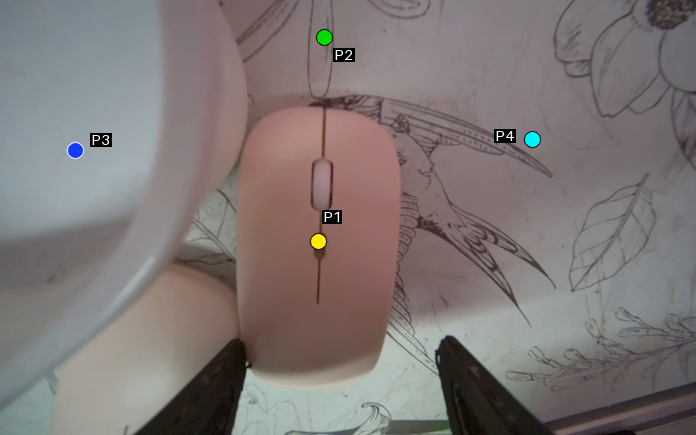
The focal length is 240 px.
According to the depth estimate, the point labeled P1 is 85 mm from the camera.
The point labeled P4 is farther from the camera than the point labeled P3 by 44 mm.
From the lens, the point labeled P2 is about 86 mm away.
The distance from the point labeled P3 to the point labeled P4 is 154 mm.
